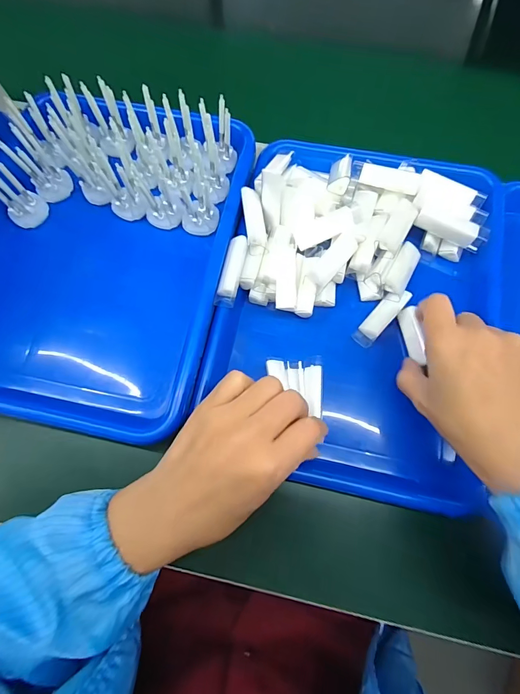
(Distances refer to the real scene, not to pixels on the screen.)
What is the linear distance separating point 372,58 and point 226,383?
1153 mm

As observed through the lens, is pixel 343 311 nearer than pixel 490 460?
No

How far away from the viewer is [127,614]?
8.90 inches

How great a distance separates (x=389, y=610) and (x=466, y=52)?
1.163 metres

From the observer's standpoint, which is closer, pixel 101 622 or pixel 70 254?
pixel 101 622

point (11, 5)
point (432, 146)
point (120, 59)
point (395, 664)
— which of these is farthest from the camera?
point (432, 146)

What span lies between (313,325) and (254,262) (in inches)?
3.24

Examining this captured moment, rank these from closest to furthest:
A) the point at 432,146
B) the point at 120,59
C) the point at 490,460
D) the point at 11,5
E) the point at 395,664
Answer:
the point at 490,460 < the point at 395,664 < the point at 11,5 < the point at 120,59 < the point at 432,146

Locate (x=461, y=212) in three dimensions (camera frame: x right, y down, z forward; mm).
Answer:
(192, -128, 340)

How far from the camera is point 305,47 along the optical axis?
1014 mm

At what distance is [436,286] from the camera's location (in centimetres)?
36.2

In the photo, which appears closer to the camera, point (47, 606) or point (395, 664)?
point (47, 606)

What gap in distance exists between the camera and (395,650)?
35.1 cm

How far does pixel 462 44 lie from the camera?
86.5cm

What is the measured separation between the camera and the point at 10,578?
221mm

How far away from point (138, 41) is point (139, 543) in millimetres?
1093

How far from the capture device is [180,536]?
22.2cm

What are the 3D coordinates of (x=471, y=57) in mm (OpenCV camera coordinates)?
(512, -700, 867)

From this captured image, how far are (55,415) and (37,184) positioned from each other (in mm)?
232

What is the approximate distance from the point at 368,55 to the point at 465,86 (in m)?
0.277

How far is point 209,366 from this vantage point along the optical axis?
0.316 metres

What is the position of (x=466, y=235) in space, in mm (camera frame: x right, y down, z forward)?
(191, -103, 331)

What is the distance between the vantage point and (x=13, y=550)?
221 mm
